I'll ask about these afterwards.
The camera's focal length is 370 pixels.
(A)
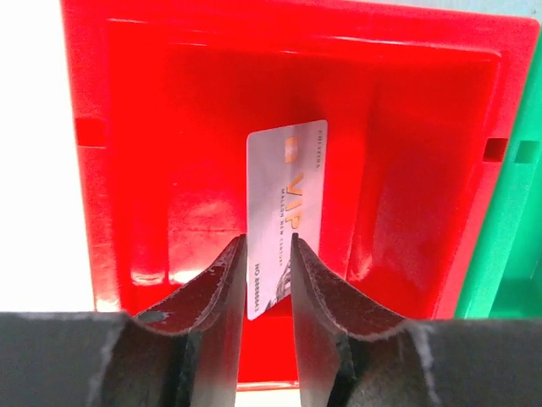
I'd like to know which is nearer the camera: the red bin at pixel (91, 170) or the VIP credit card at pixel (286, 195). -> red bin
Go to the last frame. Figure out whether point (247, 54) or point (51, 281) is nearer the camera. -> point (247, 54)
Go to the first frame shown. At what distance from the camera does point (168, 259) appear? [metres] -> 0.191
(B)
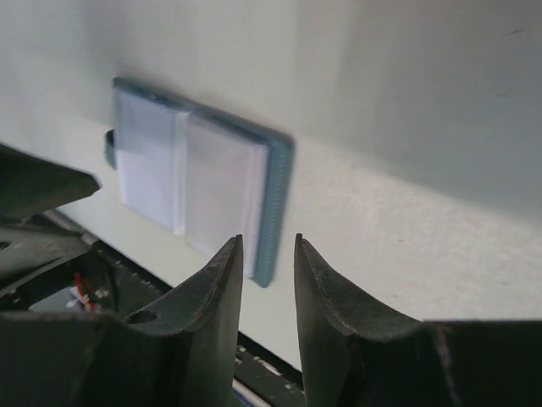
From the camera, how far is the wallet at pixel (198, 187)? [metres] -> 0.241
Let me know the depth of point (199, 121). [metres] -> 0.224
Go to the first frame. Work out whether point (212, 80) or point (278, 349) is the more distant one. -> point (278, 349)
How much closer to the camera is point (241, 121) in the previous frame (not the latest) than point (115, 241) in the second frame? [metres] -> 0.205
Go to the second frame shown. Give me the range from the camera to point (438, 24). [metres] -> 0.137
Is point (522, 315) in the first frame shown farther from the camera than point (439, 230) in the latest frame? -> Yep.
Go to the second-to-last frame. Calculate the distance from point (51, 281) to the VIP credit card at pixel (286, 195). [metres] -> 0.132
